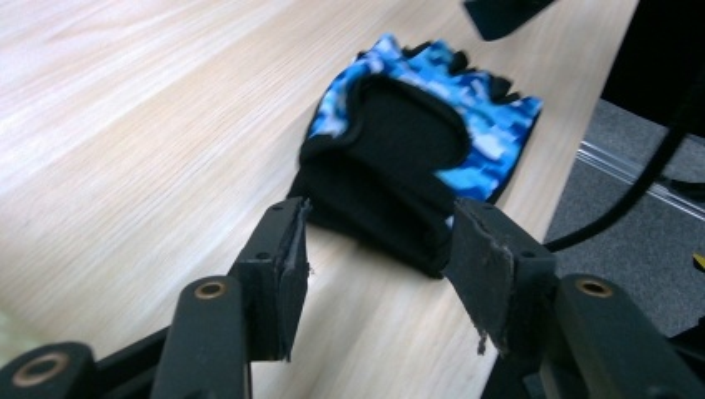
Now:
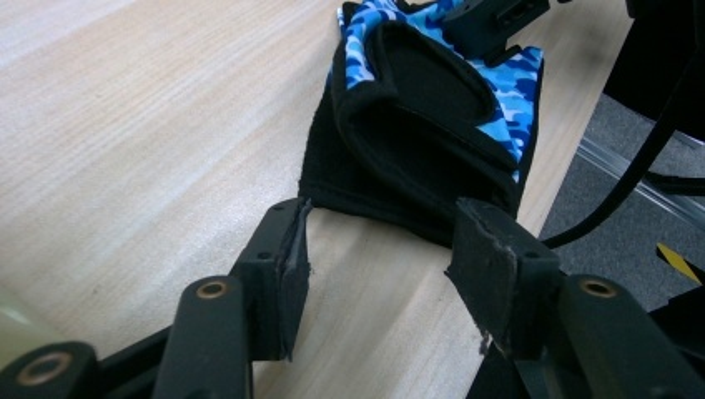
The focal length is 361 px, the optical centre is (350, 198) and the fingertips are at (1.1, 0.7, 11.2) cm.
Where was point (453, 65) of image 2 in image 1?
[436, 110]
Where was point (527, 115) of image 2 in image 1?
[511, 158]
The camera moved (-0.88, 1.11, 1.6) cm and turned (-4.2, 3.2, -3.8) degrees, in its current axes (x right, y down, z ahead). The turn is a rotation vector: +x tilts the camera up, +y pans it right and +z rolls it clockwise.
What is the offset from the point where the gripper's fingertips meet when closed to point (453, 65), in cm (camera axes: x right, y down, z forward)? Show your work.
Match in image 1: (436, 110)
Lens distortion: small
With the camera's turn undone = (436, 110) rotated by (4.2, -3.2, 3.8) degrees = (423, 88)
Disparity in x = 423 - 453 = -30 px
Pixels from centre = 423 - 350 = 73 px
Depth = (focal length * move right - pixels from centre * move ahead) / disparity = (361 * (-0.88) - 73 * 1.6) / (-30) = (-317.68 - 116.8) / (-30) = -434.48 / (-30) = 14.5 cm
Right of the camera = (x - centre x) * depth / focal length = (453 - 350) * 14.5 / 361 = 4.1 cm
Down from the camera = (y - centre y) * depth / focal length = (65 - 198) * 14.5 / 361 = -5.3 cm
From the fingertips = (right, down, depth) - fingertips = (4.1, -5.3, 14.5) - (1.1, 0.7, 11.2) = (3.0, -6.0, 3.3) cm
Would the fingertips close on that exact spot? no
